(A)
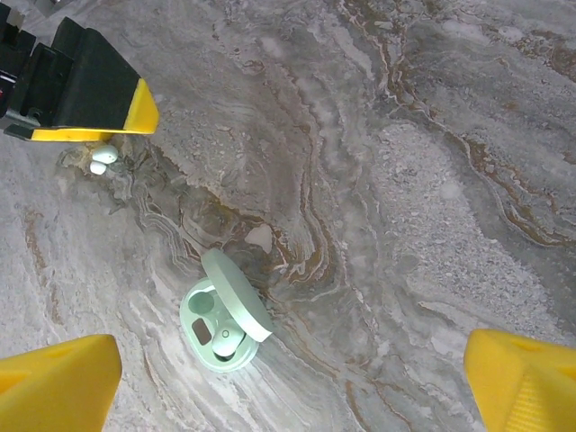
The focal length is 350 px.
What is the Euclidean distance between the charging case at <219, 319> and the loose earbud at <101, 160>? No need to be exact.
7 inches
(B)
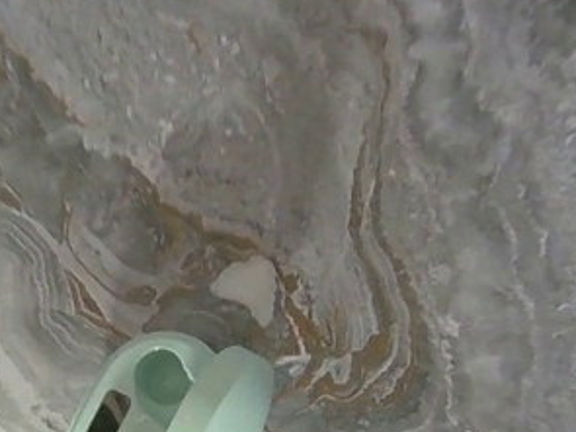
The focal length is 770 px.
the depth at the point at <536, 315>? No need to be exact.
8 inches
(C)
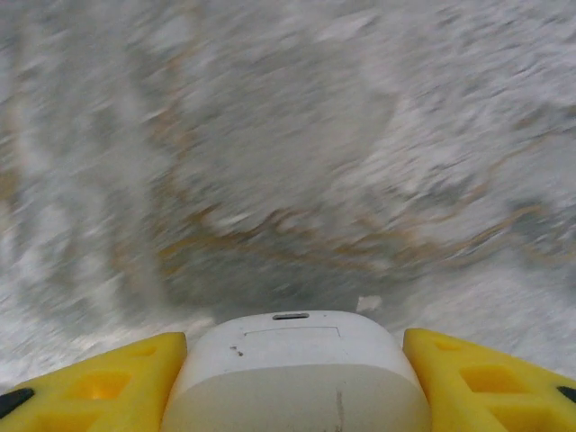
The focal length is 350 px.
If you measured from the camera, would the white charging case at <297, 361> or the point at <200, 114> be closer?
the white charging case at <297, 361>
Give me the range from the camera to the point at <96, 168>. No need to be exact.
4 inches
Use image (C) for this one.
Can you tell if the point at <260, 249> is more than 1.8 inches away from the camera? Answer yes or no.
yes
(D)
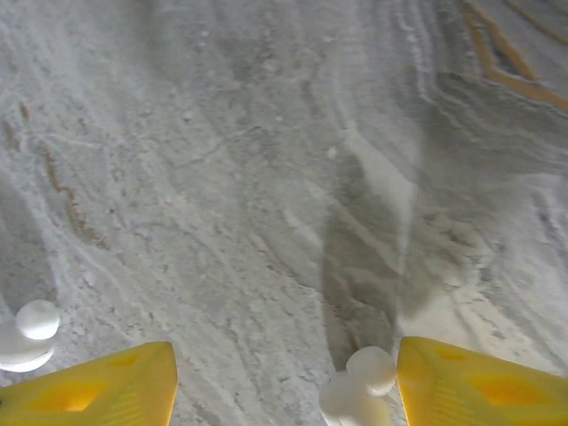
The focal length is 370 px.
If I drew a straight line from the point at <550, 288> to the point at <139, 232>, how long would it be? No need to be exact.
4 inches
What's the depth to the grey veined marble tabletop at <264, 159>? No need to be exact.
4 inches
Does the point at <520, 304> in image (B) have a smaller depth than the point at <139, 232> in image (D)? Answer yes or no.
no
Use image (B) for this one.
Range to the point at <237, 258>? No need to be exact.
9 inches
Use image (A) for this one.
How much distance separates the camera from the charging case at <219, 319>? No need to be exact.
8 inches
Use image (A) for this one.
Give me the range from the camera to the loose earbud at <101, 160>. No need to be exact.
12 inches
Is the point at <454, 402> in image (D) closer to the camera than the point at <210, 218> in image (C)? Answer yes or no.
yes
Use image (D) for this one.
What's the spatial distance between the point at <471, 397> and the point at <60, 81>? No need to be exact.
5 inches
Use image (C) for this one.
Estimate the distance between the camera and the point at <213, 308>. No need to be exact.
4 inches
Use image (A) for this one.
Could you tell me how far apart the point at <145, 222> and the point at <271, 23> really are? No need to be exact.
8 inches
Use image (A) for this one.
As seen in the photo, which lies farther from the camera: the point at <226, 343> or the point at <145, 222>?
the point at <145, 222>
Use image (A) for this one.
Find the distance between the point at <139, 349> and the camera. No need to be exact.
9 inches
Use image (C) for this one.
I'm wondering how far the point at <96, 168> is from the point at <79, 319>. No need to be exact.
2 inches
